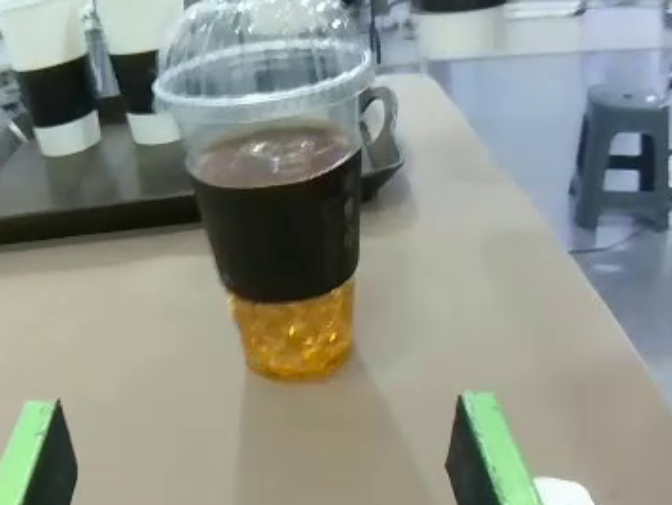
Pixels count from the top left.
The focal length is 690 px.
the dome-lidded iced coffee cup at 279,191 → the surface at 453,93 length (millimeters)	3435
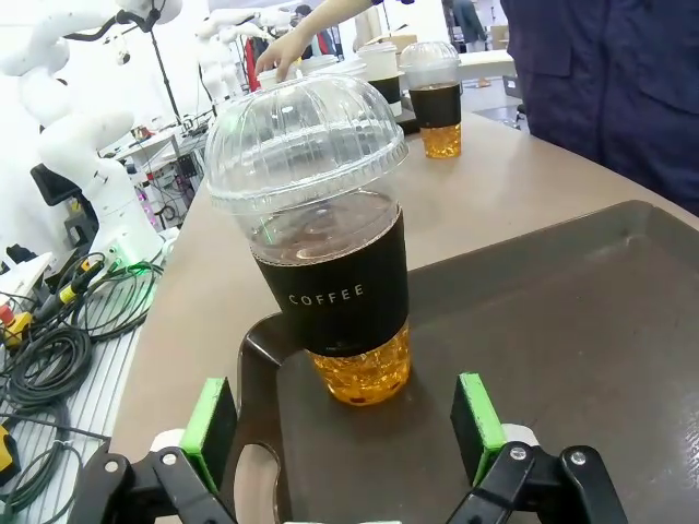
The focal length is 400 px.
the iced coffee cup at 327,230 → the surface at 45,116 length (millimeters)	926
